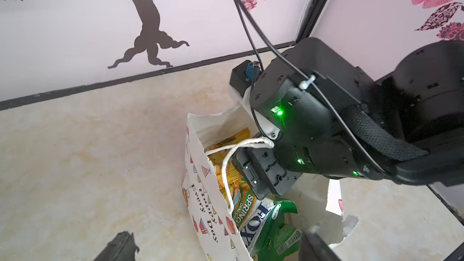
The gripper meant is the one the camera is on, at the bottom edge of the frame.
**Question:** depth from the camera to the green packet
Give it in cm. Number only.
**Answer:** 35.3

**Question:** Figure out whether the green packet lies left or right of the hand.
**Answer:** right

